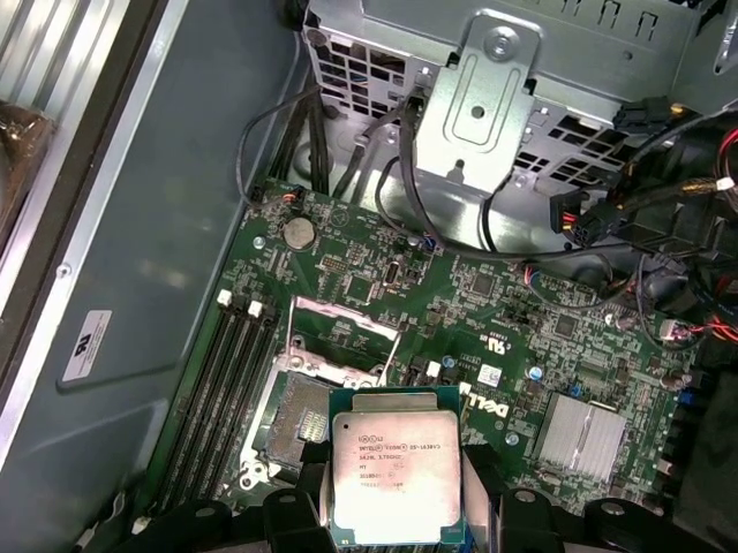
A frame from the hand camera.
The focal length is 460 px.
**please estimate depth for the surface at x=295, y=355**
11.4 inches

**Who's closer to the camera, the surface at x=629, y=252 or the surface at x=663, y=145?**
the surface at x=663, y=145

**Where along the depth axis is the surface at x=649, y=146, counting from the camera?**
8.5 inches

**What's the distance between the surface at x=629, y=252 and the surface at x=604, y=442?**
4.8 inches

